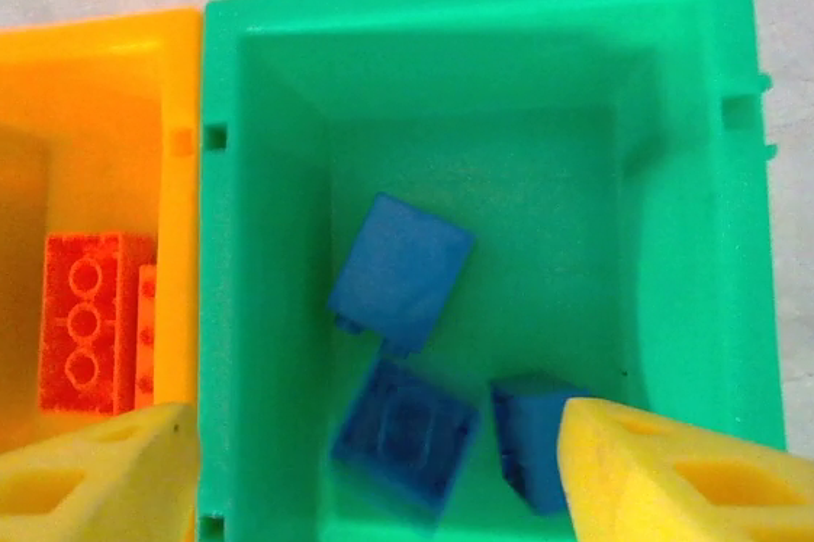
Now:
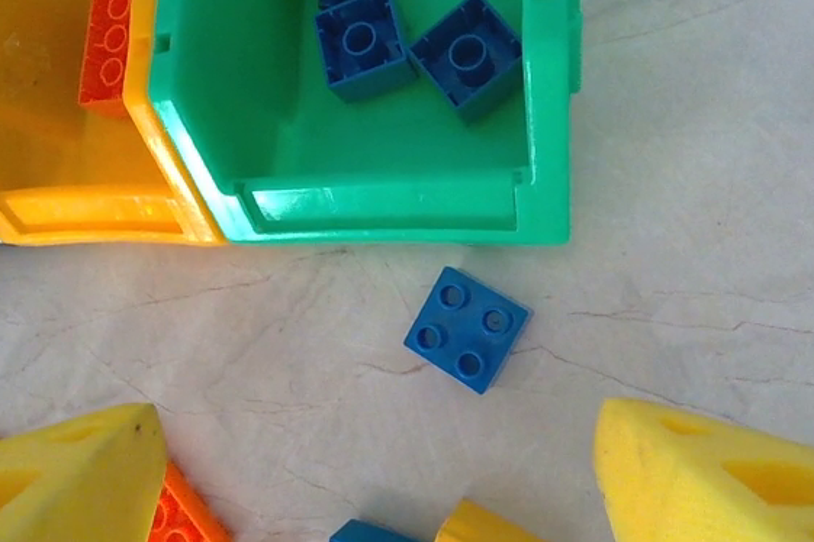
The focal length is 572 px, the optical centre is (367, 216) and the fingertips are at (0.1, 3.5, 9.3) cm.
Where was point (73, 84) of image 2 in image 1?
[27, 376]
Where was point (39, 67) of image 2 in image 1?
out of view
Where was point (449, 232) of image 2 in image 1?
out of view
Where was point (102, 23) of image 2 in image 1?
[62, 298]
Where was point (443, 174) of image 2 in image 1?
out of view
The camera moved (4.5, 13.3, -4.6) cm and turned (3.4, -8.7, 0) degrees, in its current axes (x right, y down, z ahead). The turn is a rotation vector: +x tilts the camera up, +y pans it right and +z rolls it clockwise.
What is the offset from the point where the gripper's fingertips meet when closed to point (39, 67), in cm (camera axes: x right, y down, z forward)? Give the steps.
Same point in image 1: out of view, so can't triangulate
Depth ≈ 26.2 cm
Right of the camera ≈ -15.2 cm
Down from the camera ≈ -6.9 cm
Offset = (right, down, depth) - fingertips = (-15.2, -6.9, 26.2) - (0.1, 3.5, 9.3) = (-15.3, -10.4, 16.9) cm
Between the fingers? no
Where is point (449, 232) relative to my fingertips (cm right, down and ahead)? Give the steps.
Same point in image 1: out of view, so can't triangulate
Depth ≈ 18.0 cm
Right of the camera = (x - centre x) × depth / focal length = (449 - 367) × 18.0 / 572 = 2.6 cm
Down from the camera = (y - centre y) × depth / focal length = (232 - 216) × 18.0 / 572 = 0.5 cm
Offset = (right, down, depth) - fingertips = (2.6, 0.5, 18.0) - (0.1, 3.5, 9.3) = (2.5, -3.0, 8.7) cm
Between the fingers? no
